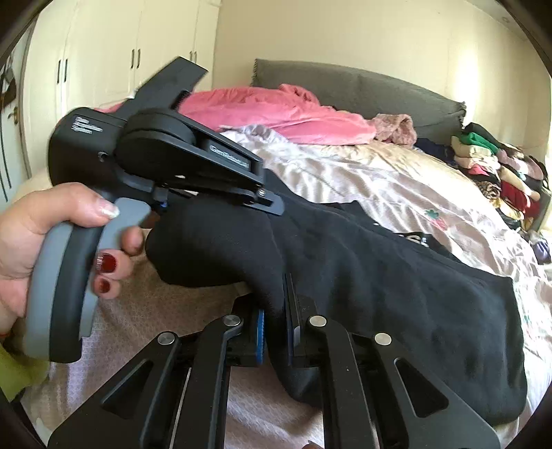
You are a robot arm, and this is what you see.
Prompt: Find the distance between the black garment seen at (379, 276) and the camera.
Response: 16.8 centimeters.

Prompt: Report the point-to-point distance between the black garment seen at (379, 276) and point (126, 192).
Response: 19.8 centimeters.

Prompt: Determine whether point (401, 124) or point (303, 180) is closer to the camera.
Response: Point (303, 180).

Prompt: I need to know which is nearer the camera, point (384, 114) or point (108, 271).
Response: Point (108, 271).

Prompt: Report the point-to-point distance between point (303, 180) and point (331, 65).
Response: 197.8 centimeters.

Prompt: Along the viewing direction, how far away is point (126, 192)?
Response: 9.1 centimeters.

